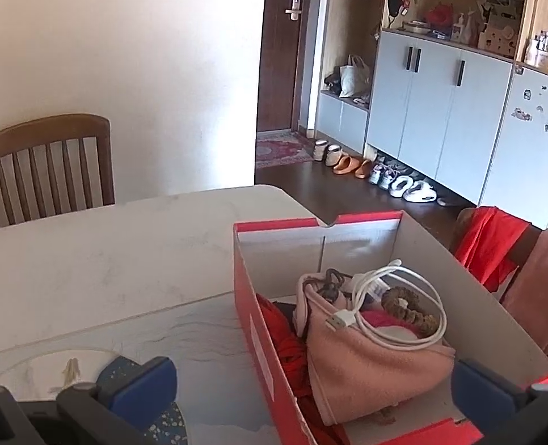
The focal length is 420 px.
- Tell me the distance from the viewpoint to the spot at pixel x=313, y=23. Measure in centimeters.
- 297.6 cm
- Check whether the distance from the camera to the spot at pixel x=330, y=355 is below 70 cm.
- yes
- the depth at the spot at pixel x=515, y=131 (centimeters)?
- 173.6 cm
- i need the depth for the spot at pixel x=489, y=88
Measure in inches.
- 71.9 in
